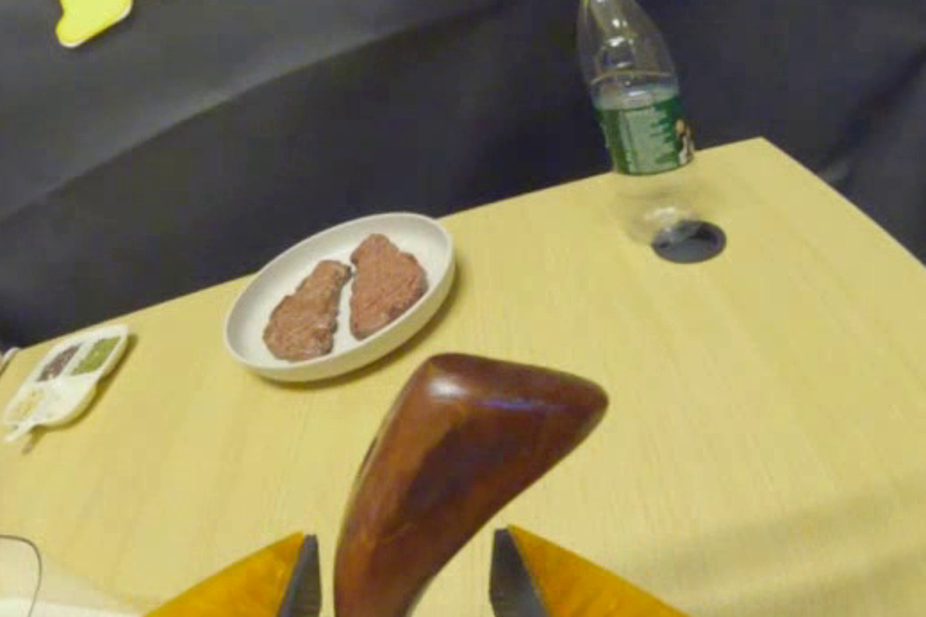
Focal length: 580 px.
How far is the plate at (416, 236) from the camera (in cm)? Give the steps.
Physical size ≈ 20.4 cm
Opposite edges: (226, 345), (452, 255)
Size in pixels = √((452 − 226)² + (345 − 255)²) = 243 px
Distance from the camera = focal length × physical size / size in pixels = 580 × 20.4 / 243 = 48.7 cm
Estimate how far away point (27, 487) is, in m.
0.429
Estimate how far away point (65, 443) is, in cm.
47.1
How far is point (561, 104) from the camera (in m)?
0.561
